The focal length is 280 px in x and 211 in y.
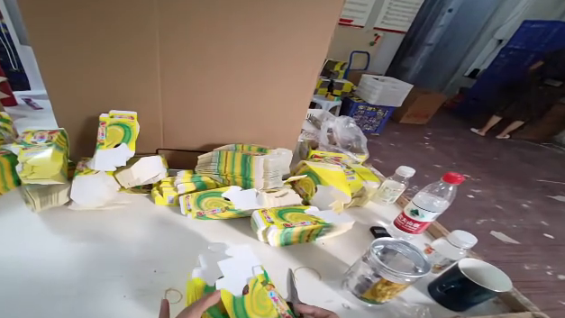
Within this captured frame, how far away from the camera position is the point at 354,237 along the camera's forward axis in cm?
64.0

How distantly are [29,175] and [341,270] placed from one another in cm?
63.3

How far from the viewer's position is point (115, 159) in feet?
1.77

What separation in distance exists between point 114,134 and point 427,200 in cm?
67.5

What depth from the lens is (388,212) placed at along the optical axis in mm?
769

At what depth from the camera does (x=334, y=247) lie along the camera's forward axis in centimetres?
59.5

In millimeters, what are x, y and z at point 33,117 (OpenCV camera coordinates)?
(-896, -204, 932)

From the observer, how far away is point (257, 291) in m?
0.33

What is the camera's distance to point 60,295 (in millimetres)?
356

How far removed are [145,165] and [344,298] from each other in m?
0.52

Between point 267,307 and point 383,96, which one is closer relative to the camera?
point 267,307

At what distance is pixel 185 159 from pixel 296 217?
0.39 m

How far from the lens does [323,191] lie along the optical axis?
629 millimetres

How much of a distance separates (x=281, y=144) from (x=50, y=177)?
53.4cm

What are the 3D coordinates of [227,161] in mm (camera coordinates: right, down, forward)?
(-117, 7, 583)

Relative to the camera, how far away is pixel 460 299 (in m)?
0.49

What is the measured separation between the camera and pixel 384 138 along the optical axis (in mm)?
3419

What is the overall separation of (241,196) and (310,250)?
0.687 feet

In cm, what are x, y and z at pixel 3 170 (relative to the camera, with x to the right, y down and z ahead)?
(-60.6, 2.9, 53.5)
